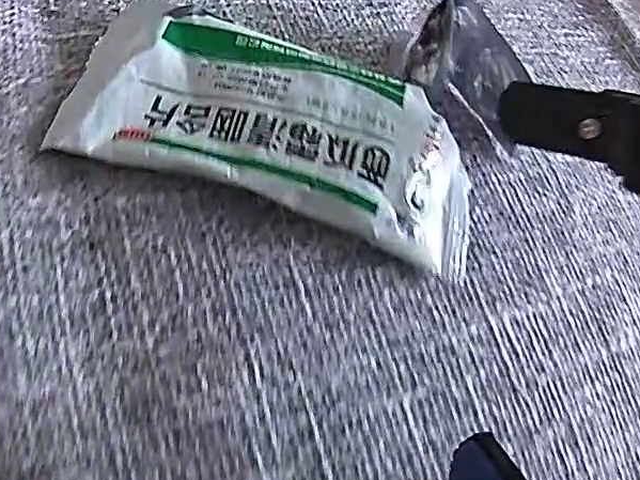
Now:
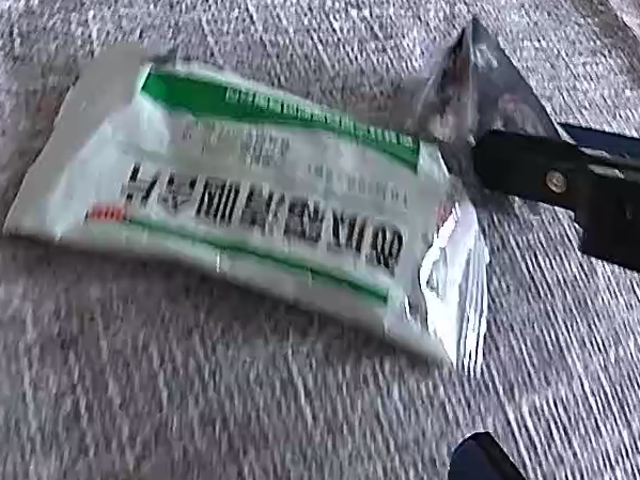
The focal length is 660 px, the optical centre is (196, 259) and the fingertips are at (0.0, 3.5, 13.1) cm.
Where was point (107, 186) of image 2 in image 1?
[133, 112]
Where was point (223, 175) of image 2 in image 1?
[234, 105]
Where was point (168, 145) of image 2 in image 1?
[185, 81]
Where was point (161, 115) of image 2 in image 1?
[180, 57]
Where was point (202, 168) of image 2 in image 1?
[215, 99]
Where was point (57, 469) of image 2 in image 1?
[84, 350]
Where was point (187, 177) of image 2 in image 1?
[202, 106]
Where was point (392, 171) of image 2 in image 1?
[381, 104]
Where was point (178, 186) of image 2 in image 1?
[195, 113]
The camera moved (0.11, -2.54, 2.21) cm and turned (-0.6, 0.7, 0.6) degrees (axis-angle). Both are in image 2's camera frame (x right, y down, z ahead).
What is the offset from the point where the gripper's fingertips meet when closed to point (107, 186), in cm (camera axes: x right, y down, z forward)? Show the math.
Same point in image 1: (133, 112)
Lens distortion: small
With the camera's turn undone = (133, 112) rotated by (0.6, -0.7, -0.6) degrees = (123, 105)
Shift in y = 105 − 186 = -81 px
Pixels from centre = 105 − 259 = -154 px
Depth = (focal length × move down − pixels from centre × move ahead) / shift = (660 × (-2.54) − (-154) × 2.21) / (-81) = (-1676.4 − (-340.34)) / (-81) = -1336.06 / (-81) = 16.5 cm
Right of the camera = (x − centre x) × depth / focal length = (107 − 196) × 16.5 / 660 = -2.2 cm
Down from the camera = (y − centre y) × depth / focal length = (186 − 259) × 16.5 / 660 = -1.8 cm
From the fingertips = (right, down, depth) − fingertips = (-2.2, -1.8, 16.5) − (0.0, 3.5, 13.1) = (-2.2, -5.3, 3.4) cm
Would the fingertips close on that exact spot? no
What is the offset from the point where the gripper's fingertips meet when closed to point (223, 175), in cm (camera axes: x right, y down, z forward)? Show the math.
Same point in image 1: (234, 105)
Lens distortion: small
With the camera's turn undone = (234, 105) rotated by (0.6, -0.7, -0.6) degrees = (224, 97)
Shift in y = 97 − 175 = -78 px
Pixels from centre = 97 − 259 = -162 px
Depth = (focal length × move down − pixels from centre × move ahead) / shift = (660 × (-2.54) − (-162) × 2.21) / (-78) = (-1676.4 − (-358.02)) / (-78) = -1318.38 / (-78) = 16.9 cm
Right of the camera = (x − centre x) × depth / focal length = (223 − 196) × 16.9 / 660 = 0.7 cm
Down from the camera = (y − centre y) × depth / focal length = (175 − 259) × 16.9 / 660 = -2.2 cm
From the fingertips = (right, down, depth) − fingertips = (0.7, -2.2, 16.9) − (0.0, 3.5, 13.1) = (0.7, -5.7, 3.8) cm
Would the fingertips close on that exact spot? no
